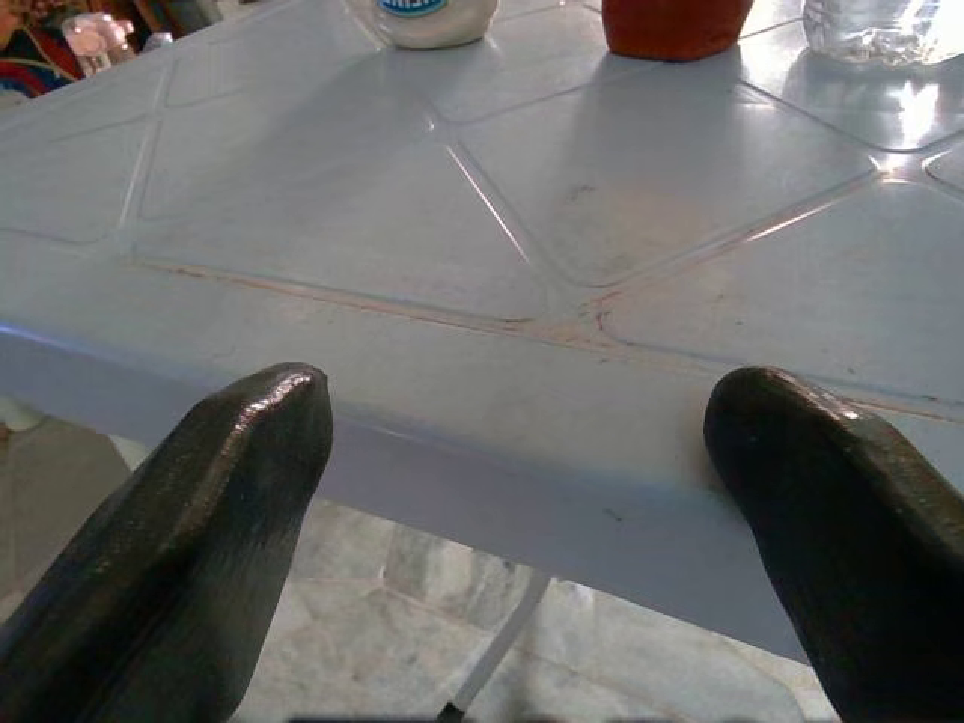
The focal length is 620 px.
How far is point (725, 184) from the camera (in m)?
0.166
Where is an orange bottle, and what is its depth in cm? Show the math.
Location: (681, 30)
Edges: (606, 30), (738, 30)
Apparent span = 738 - 606 = 132 px
True span ≈ 5.2 cm
Distance = focal length · true span / apparent span = 620 · 5.2 / 132 = 24.4 cm
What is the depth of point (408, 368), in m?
0.128
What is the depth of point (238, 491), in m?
0.068
